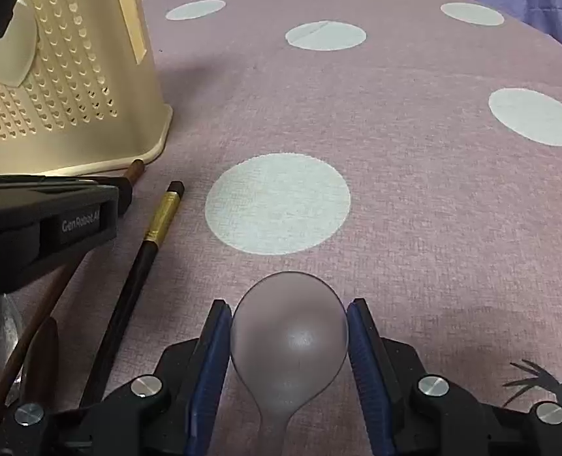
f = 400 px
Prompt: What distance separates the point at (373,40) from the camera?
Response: 310mm

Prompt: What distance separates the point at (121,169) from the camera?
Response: 228mm

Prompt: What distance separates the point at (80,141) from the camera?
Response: 212mm

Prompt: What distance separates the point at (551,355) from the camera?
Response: 126mm

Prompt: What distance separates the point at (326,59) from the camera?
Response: 292mm

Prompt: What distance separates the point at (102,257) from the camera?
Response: 184mm

